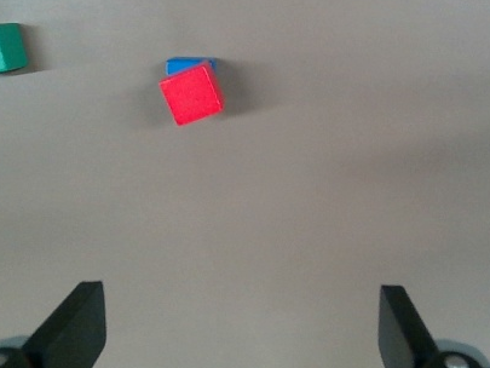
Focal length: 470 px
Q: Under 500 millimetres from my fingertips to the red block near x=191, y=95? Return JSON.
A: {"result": true}
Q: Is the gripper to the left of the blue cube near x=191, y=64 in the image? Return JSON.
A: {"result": false}
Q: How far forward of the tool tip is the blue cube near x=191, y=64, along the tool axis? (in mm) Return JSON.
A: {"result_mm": 352}
